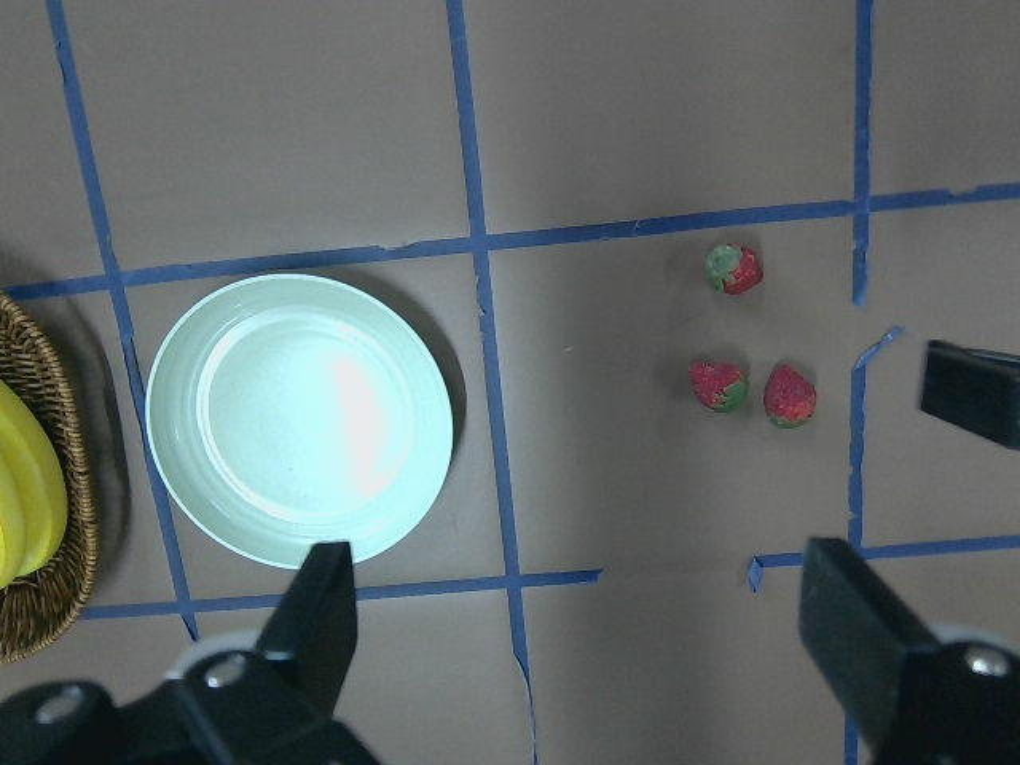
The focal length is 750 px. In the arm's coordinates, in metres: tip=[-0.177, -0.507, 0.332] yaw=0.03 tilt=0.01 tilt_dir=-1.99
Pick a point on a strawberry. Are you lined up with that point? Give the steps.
Strawberry: pixel (721, 383)
Where the gripper would land: (553, 331)
Offset right in the picture ≈ 0.103 m
Offset up in the picture ≈ -0.030 m
Picture right, in the arm's axes = (cos(yaw), sin(yaw)) = (cos(0.03), sin(0.03)) = (1.000, 0.030)
Picture up, in the arm's axes = (-sin(yaw), cos(yaw)) = (-0.030, 1.000)
Move = offset right × picture right + offset up × picture up = 0.103 × (1.000, 0.030) + (-0.030) × (-0.030, 1.000) = (0.104, -0.027) m
Target = tip + move = (-0.177, -0.507) + (0.104, -0.027) = (-0.073, -0.534) m
Distance to move = √(0.104² + (-0.027)²) = 0.107 m
Lined up (within 0.02 m)? 0.107 ≥ 0.02, so no
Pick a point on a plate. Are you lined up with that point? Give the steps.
Plate: pixel (298, 418)
Where the gripper would land: (553, 331)
Offset right in the picture ≈ -0.169 m
Offset up in the picture ≈ -0.055 m
Picture right, in the arm's axes = (cos(yaw), sin(yaw)) = (cos(0.03), sin(0.03)) = (1.000, 0.030)
Picture up, in the arm's axes = (-sin(yaw), cos(yaw)) = (-0.030, 1.000)
Move = offset right × picture right + offset up × picture up = -0.169 × (1.000, 0.030) + (-0.055) × (-0.030, 1.000) = (-0.167, -0.060) m
Target = tip + move = (-0.177, -0.507) + (-0.167, -0.060) = (-0.344, -0.567) m
Distance to move = √((-0.167)² + (-0.060)²) = 0.177 m
Lined up (within 0.02 m)? 0.177 ≥ 0.02, so no
